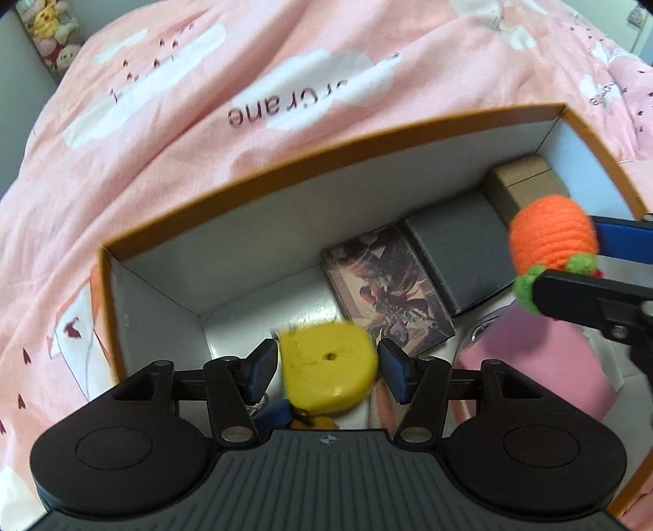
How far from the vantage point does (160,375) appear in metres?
0.083

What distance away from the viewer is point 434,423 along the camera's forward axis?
6.2 centimetres

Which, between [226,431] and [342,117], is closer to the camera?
[226,431]

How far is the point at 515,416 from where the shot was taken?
5.8 centimetres

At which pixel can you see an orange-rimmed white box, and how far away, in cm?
[285,163], 11.3 cm

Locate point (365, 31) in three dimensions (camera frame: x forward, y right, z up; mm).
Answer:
(234, 39, 243)

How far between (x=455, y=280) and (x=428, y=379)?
10.5 centimetres

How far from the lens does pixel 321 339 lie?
0.143m

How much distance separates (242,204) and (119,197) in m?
0.164

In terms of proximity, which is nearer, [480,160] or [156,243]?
[156,243]

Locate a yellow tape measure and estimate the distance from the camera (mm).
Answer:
(326,369), 133 mm

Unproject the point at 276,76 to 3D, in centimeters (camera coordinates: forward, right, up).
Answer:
(23.6, -4.7, 18.1)

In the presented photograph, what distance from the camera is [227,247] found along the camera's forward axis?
5.70 inches

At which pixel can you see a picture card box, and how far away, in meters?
(383, 282), 0.189 meters

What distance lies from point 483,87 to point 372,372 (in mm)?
279

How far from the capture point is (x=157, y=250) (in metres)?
0.121

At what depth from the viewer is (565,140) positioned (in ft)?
0.517

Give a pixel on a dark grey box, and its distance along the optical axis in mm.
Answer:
[457, 249], 186 mm

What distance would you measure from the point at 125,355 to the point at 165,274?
0.055 m

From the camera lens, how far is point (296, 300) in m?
0.206

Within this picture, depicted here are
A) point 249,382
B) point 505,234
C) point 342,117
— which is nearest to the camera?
point 249,382
